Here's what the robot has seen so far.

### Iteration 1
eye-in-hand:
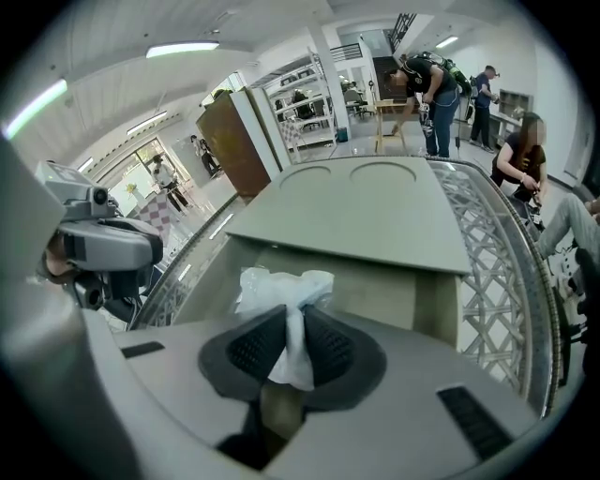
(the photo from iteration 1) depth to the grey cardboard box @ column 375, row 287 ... 0.111 meters
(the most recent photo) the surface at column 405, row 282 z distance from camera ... 0.103 meters

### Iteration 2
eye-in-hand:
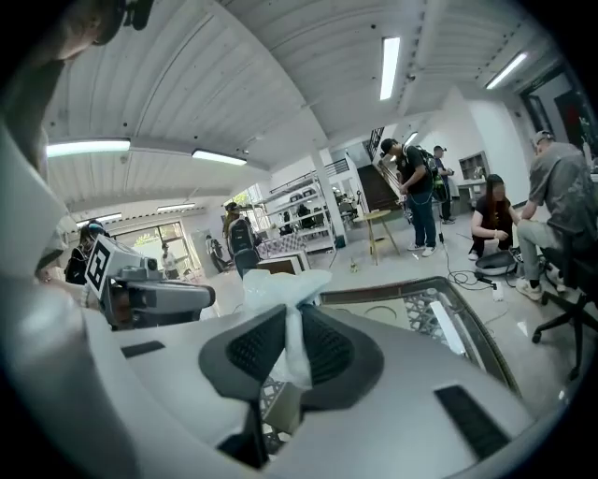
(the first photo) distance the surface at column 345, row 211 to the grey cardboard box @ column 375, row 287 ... 0.075 meters
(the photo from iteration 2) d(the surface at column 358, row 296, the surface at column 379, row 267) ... 1.667 meters
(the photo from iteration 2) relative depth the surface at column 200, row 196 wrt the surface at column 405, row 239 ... 1.461 meters
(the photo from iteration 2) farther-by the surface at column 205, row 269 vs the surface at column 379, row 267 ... 2.821 meters
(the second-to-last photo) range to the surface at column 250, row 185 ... 0.320 meters
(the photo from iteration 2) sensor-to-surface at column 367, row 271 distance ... 1.839 meters
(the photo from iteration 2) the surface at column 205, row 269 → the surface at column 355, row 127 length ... 6.549 meters
